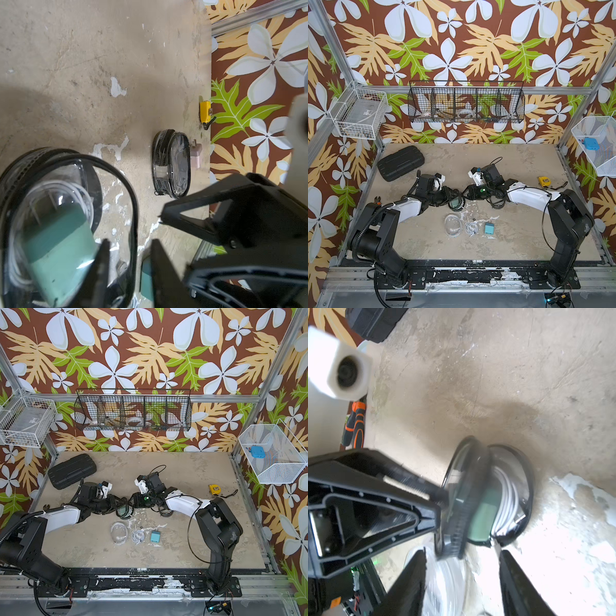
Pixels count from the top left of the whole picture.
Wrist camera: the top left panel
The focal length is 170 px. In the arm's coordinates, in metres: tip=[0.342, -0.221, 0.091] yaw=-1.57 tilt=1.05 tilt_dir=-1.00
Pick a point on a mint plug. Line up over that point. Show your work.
Mint plug: pixel (59, 240)
Spot straight below the gripper: (80, 230)
Gap right in the picture ≈ -0.015 m
Gap up in the picture ≈ -0.001 m
Picture right, in the arm's axes = (cos(yaw), sin(yaw)) = (cos(-1.57), sin(-1.57)) = (0.001, -1.000)
Picture up, in the arm's axes = (-sin(yaw), cos(yaw)) = (1.000, 0.001)
Move = gap right × picture right + gap up × picture up = -0.015 × (0.001, -1.000) + (-0.001) × (1.000, 0.001) = (-0.001, 0.015) m
Target = tip + move = (0.342, -0.221) + (-0.001, 0.015) = (0.341, -0.206) m
Distance to move = √((-0.001)² + 0.015²) = 0.015 m
Lined up before the move (within 0.02 m)? 0.015 < 0.02, so yes
